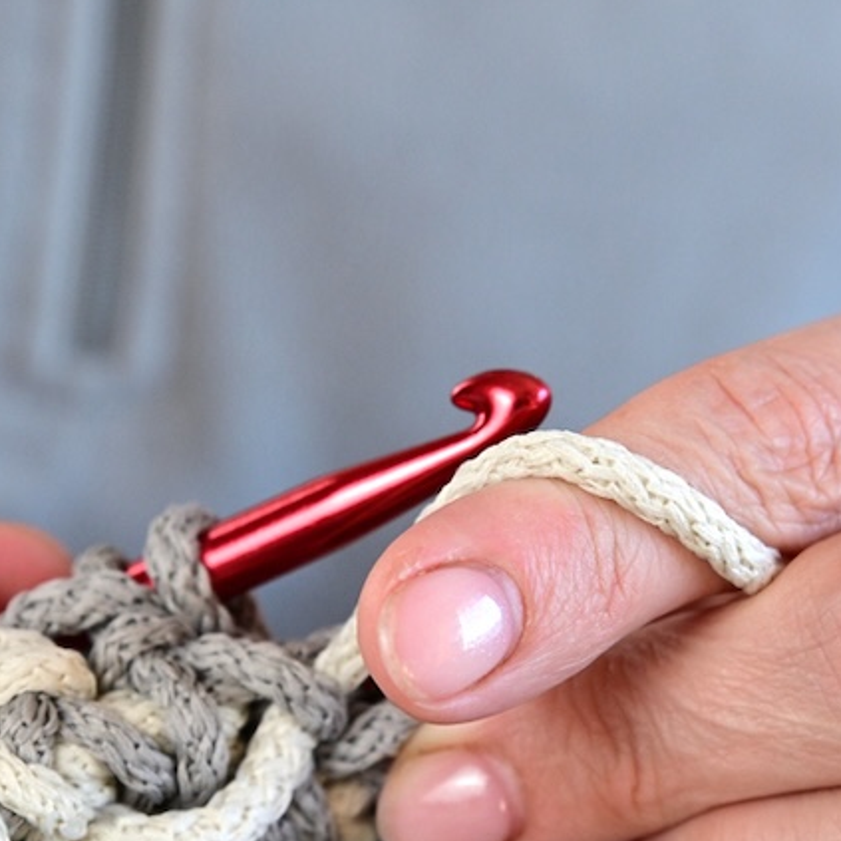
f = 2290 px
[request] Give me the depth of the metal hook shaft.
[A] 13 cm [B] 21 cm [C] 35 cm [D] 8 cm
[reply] B
